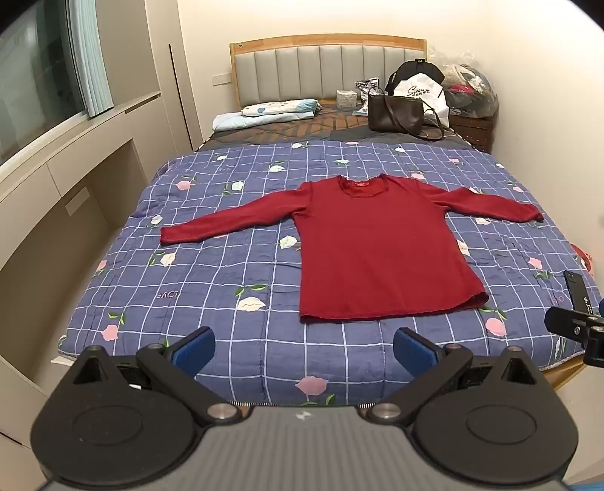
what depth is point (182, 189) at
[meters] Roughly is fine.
about 0.92 meters
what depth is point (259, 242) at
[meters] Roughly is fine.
about 0.70 meters
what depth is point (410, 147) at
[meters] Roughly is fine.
about 1.09 meters
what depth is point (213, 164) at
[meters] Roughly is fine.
about 1.05 meters
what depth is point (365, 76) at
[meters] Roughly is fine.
about 1.76 meters
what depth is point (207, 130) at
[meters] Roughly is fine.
about 2.35 meters
